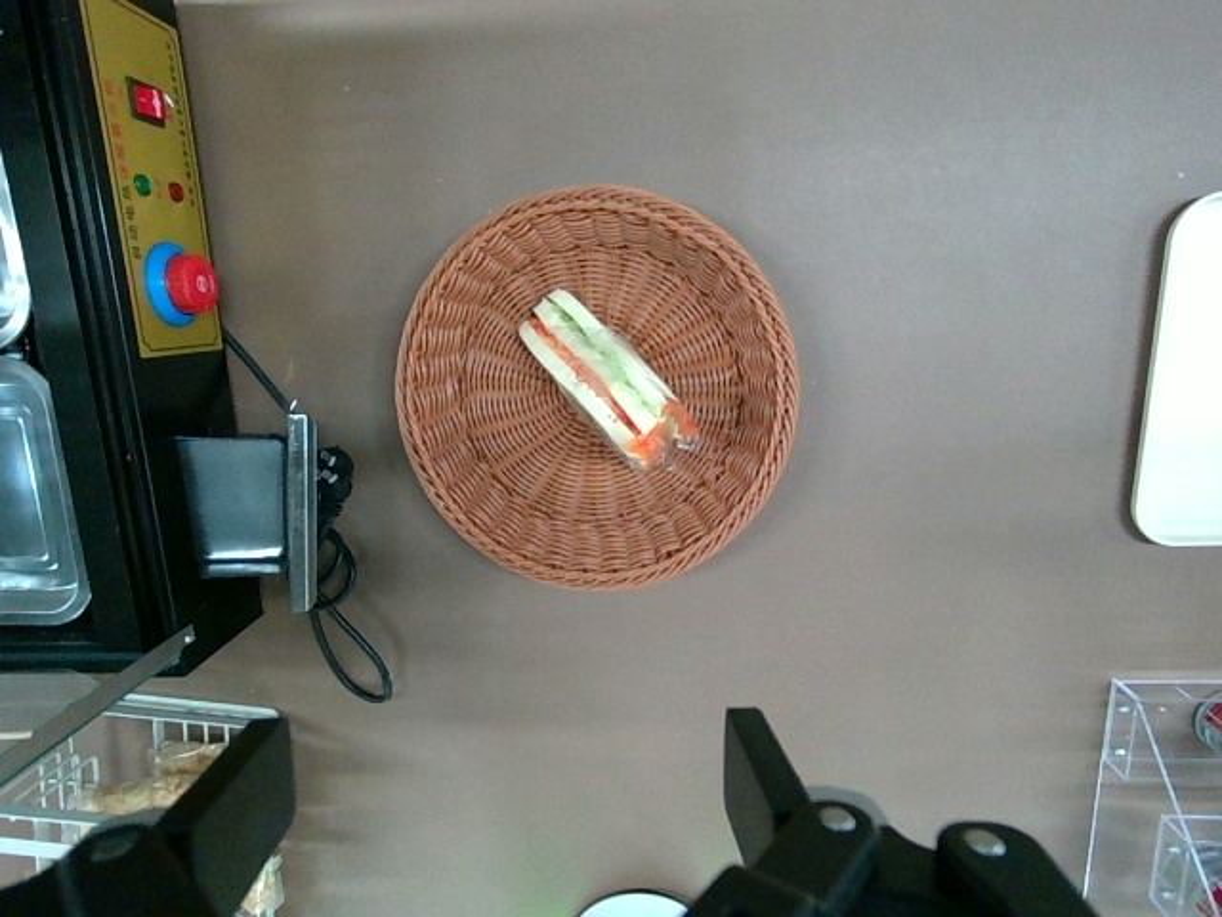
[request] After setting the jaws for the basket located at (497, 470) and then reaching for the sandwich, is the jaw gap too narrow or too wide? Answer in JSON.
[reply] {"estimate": "too wide"}
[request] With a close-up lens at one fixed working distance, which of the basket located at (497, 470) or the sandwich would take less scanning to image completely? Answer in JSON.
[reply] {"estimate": "the sandwich"}
